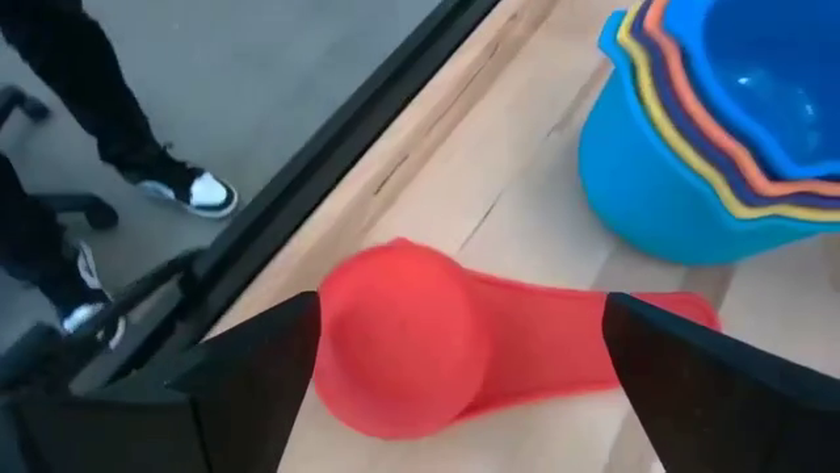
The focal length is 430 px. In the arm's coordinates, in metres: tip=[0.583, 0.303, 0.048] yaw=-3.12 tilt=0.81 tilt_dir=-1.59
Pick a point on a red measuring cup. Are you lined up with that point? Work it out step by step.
Red measuring cup: at (433, 348)
Going straight down, the gripper lands at: (467, 312)
Gap right in the image ≈ -0.008 m
Gap up in the image ≈ -0.009 m
Image right, in the arm's axes = (cos(yaw), sin(yaw)) = (cos(-3.12), sin(-3.12)) = (-1.000, -0.022)
Image up, in the arm's axes = (-sin(yaw), cos(yaw)) = (0.022, -1.000)
Move = gap right × image right + gap up × image up = -0.008 × (-1.000, -0.022) + (-0.009) × (0.022, -1.000) = (0.008, 0.009) m
Goal = tip + move = (0.583, 0.303) + (0.008, 0.009) = (0.591, 0.312) m
Length of the move = √(0.008² + 0.009²) = 0.012 m
Lined up (within 0.02 m)? 0.012 < 0.02, so yes
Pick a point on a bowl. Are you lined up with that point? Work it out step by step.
Bowl: at (393, 334)
Going straight down, the gripper lands at: (467, 312)
Gap right in the image ≈ -0.018 m
Gap up in the image ≈ -0.006 m
Image right, in the arm's axes = (cos(yaw), sin(yaw)) = (cos(-3.12), sin(-3.12)) = (-1.000, -0.022)
Image up, in the arm's axes = (-sin(yaw), cos(yaw)) = (0.022, -1.000)
Move = gap right × image right + gap up × image up = -0.018 × (-1.000, -0.022) + (-0.006) × (0.022, -1.000) = (0.018, 0.006) m
Goal = tip + move = (0.583, 0.303) + (0.018, 0.006) = (0.601, 0.309) m
Length of the move = √(0.018² + 0.006²) = 0.019 m
Lined up (within 0.02 m)? 0.019 < 0.02, so yes
